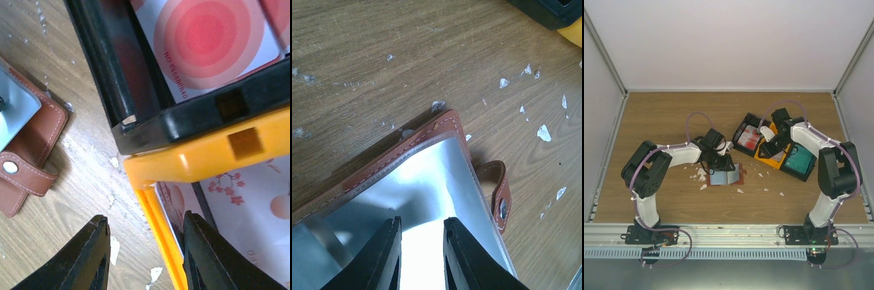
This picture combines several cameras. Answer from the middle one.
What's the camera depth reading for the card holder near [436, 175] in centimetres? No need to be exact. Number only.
10
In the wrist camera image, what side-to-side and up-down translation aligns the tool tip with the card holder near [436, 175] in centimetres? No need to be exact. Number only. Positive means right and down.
[+1, -2]
